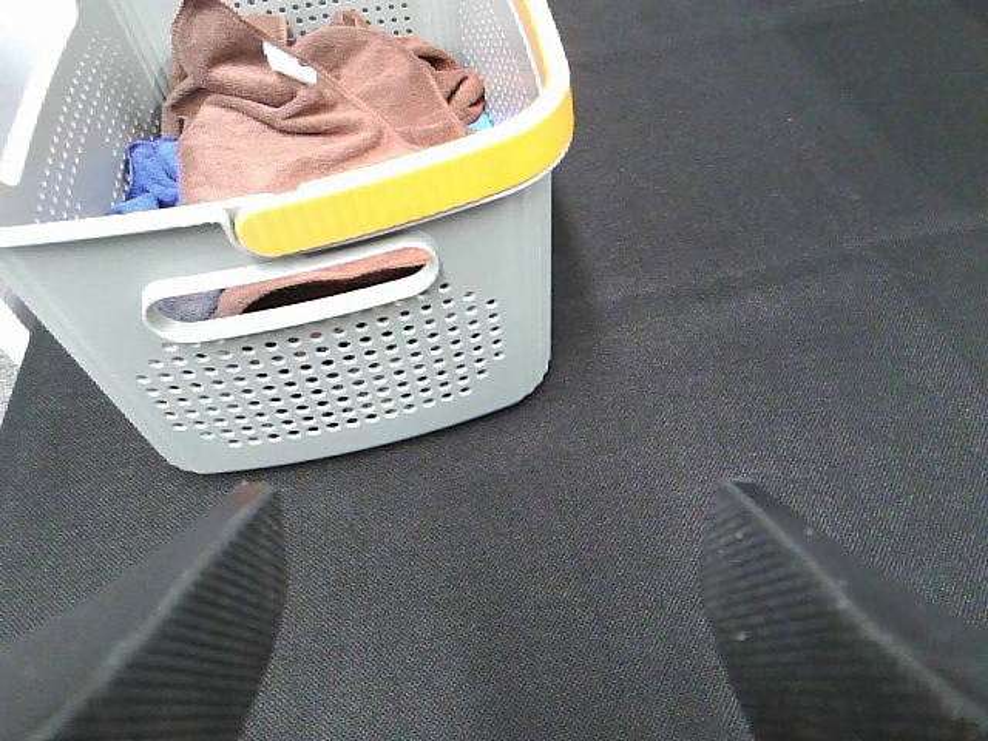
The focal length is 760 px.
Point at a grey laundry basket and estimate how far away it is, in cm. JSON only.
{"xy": [420, 354], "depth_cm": 36.9}
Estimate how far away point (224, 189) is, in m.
0.445
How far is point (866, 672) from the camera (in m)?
0.075
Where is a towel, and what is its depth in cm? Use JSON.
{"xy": [258, 130], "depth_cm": 48.4}
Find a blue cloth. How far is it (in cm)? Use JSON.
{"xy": [152, 161], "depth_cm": 48.4}
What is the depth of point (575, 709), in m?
0.333
